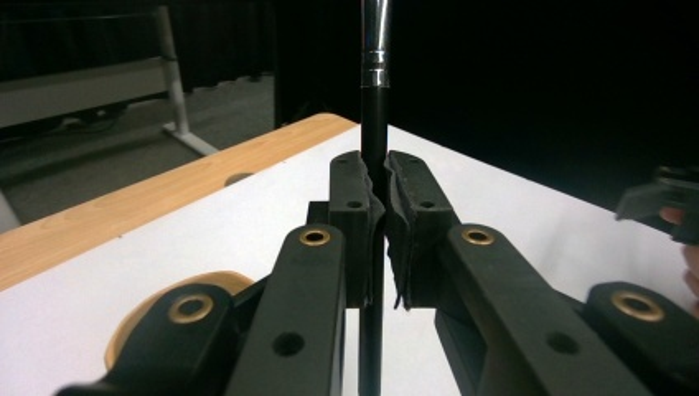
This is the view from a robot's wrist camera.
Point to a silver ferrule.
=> [375, 50]
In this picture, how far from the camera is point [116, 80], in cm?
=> ~143 cm
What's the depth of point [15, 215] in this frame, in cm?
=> ~122 cm
